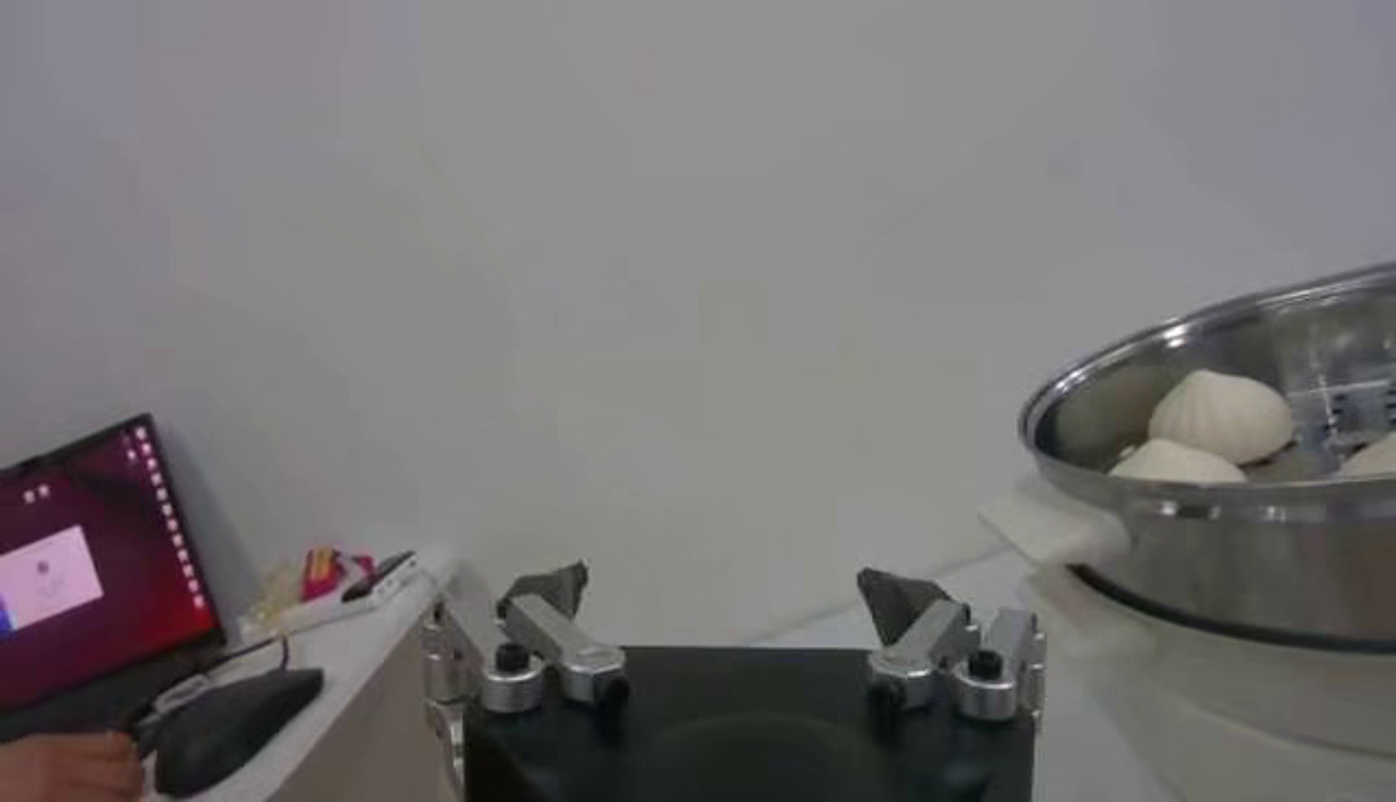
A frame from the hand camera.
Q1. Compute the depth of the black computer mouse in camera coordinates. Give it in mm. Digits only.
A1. 441

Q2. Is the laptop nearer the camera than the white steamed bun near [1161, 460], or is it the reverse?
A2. white steamed bun

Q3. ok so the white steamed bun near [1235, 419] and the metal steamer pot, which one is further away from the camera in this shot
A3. white steamed bun

